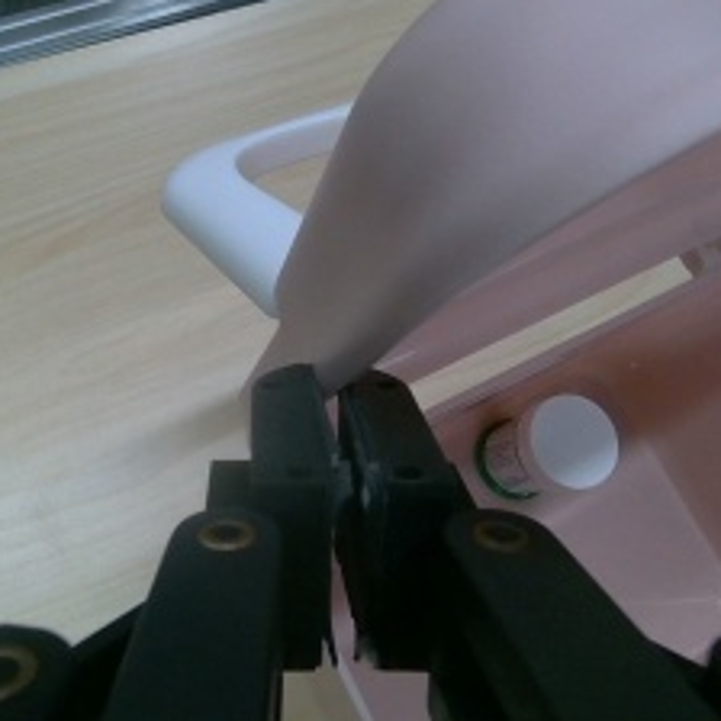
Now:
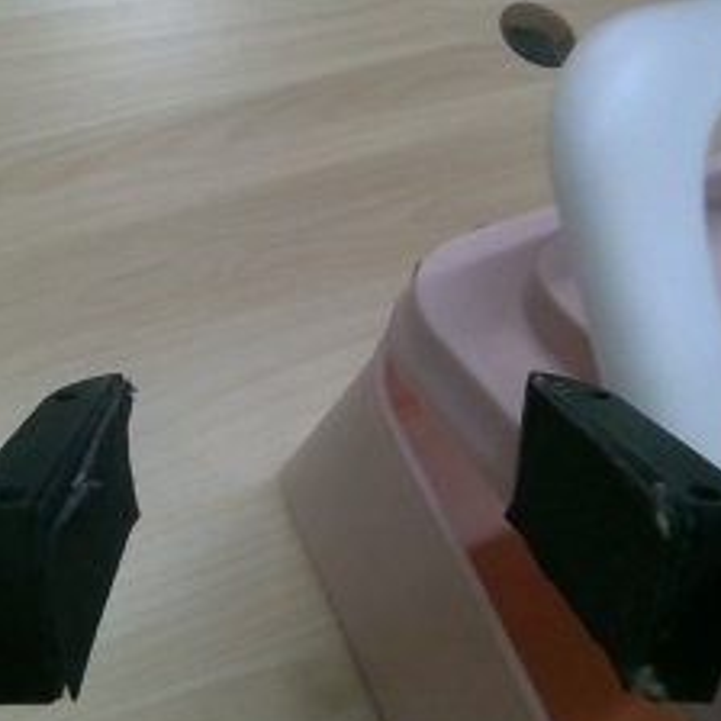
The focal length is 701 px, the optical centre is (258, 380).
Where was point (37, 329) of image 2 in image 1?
[29, 401]
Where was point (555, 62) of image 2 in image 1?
hidden
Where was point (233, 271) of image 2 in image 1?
[203, 334]
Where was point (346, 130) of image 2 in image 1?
[310, 185]
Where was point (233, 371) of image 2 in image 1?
[203, 429]
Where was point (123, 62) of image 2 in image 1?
[100, 136]
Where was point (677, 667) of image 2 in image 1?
on the gripper
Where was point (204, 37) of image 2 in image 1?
[175, 102]
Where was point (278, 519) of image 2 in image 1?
hidden
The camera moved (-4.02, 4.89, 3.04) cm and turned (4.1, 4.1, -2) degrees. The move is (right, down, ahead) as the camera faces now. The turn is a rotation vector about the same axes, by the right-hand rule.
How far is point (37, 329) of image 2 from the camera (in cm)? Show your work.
Same point in image 1: (29, 401)
Lens distortion: small
Without the rotation = (29, 401) rotated by (-4.1, -4.1, 2) degrees = (-31, 443)
Shift in y = 443 - 329 = 114 px
Pixels from centre = 443 - 380 = 63 px
Depth = (focal length × move down - pixels from centre × move ahead) / shift = (701 × 4.89 - 63 × 3.04) / 114 = (3427.89 - 191.52) / 114 = 3236.37 / 114 = 28.4 cm
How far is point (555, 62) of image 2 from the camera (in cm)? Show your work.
Same point in image 1: hidden, so can't triangulate
Estimated depth ≈ 40.3 cm
